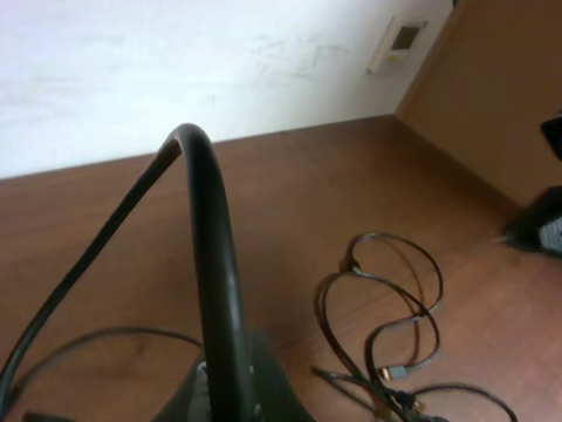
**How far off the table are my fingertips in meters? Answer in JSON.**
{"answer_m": 0.325}

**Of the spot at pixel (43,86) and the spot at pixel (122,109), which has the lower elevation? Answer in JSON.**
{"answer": "spot at pixel (122,109)"}

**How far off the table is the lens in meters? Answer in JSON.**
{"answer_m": 0.411}

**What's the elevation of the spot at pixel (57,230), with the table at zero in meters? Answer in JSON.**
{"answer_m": 0.000}

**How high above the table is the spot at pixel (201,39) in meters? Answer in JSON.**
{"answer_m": 0.200}

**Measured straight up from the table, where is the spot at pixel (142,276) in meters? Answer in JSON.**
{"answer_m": 0.000}

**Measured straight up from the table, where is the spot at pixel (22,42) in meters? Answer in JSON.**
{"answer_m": 0.193}

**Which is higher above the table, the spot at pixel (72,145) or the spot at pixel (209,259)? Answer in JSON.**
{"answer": "spot at pixel (209,259)"}

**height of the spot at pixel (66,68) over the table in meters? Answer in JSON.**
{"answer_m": 0.159}

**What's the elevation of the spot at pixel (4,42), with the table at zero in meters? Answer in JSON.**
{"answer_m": 0.193}

